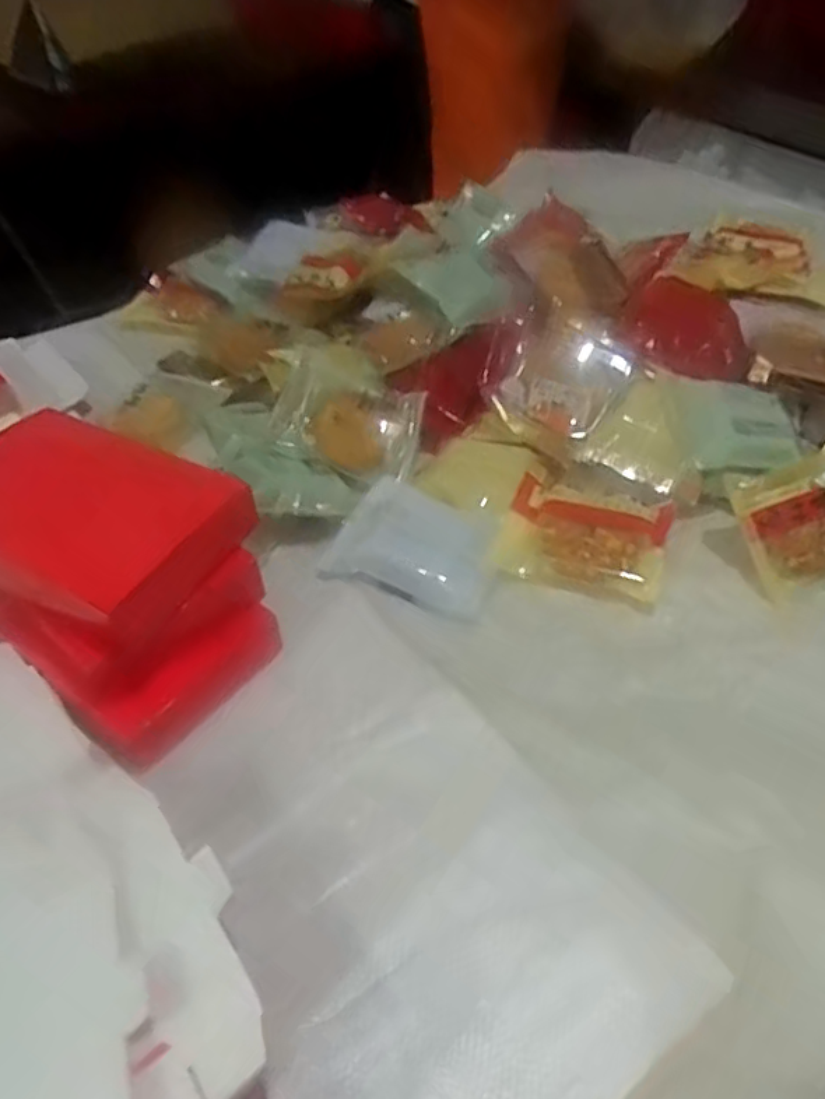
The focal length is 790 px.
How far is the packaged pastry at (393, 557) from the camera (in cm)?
61.8
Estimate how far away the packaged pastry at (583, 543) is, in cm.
62.2
